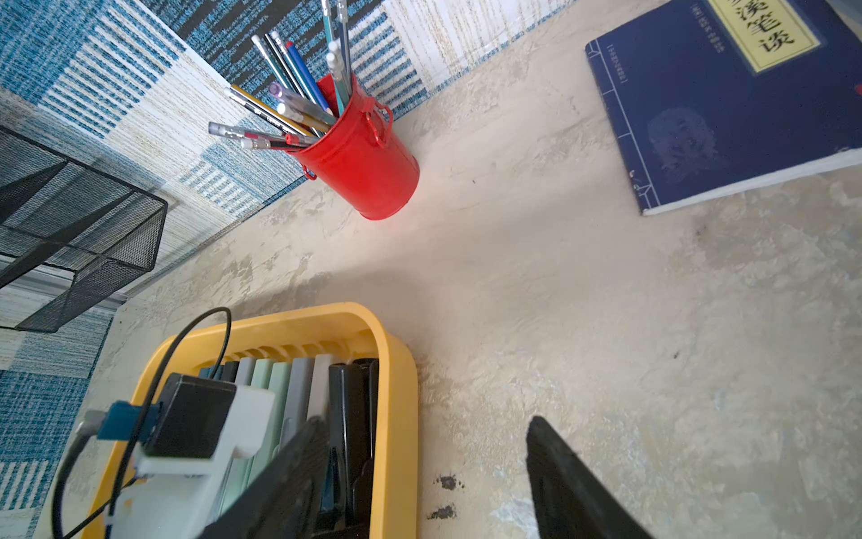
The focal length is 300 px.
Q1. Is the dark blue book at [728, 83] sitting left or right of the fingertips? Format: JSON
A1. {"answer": "right"}

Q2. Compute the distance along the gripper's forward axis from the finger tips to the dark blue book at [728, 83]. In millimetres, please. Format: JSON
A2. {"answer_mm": 188}

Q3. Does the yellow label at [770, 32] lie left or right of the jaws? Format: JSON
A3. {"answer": "right"}

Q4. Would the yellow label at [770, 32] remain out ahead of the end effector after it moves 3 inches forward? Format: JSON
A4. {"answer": true}

